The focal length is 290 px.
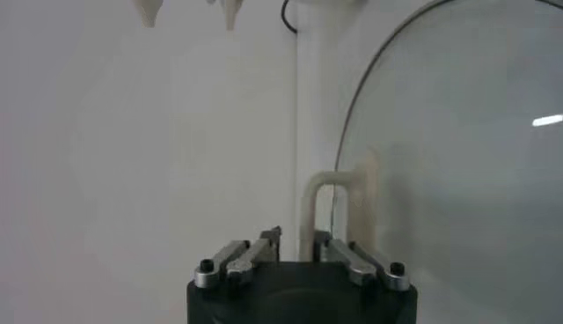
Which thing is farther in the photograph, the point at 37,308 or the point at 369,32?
the point at 37,308

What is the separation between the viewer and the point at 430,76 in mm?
188

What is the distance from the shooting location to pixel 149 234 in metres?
0.507

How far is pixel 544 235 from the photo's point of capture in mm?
124

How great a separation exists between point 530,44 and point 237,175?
1.494 ft

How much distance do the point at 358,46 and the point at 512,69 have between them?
17.5 centimetres

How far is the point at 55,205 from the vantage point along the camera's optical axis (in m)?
0.487

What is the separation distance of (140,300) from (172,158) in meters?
0.254

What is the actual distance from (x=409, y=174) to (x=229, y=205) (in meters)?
0.376

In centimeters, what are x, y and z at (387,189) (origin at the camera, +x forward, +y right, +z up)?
(24.0, 8.7, -2.2)

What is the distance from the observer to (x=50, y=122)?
1.609ft

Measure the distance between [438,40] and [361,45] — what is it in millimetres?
110

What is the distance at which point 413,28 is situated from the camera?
0.675 feet

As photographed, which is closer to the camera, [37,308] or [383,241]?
[383,241]

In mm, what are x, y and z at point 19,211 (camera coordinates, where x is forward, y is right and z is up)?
(478, -439, -81)

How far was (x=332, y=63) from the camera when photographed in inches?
14.21

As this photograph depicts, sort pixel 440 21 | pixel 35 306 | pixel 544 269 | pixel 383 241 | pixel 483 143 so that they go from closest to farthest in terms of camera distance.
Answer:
pixel 544 269 < pixel 483 143 < pixel 440 21 < pixel 383 241 < pixel 35 306

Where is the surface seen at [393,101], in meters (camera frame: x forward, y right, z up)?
(0.229, 0.088, 0.049)

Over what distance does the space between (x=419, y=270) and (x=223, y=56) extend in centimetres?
48.1

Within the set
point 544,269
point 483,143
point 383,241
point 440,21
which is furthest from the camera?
point 383,241

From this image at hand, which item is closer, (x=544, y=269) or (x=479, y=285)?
(x=544, y=269)

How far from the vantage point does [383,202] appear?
0.246 m

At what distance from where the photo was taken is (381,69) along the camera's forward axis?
0.809 ft
